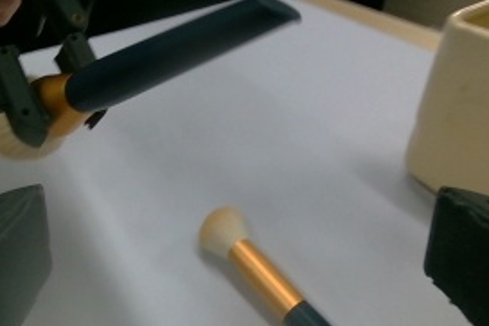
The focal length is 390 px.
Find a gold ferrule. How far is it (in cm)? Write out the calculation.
Pixel: (272, 285)
Opposite edges: (235, 245), (290, 306)
Size in pixels = √((290 - 235)² + (306 - 245)²) = 82 px
Physical size ≈ 4.3 cm
Distance from the camera = focal length × physical size / size in pixels = 390 × 4.3 / 82 = 20.5 cm
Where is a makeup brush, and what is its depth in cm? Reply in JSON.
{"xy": [123, 74], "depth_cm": 12.4}
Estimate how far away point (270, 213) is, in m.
0.260
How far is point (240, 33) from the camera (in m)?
0.100
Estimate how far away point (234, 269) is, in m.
0.229
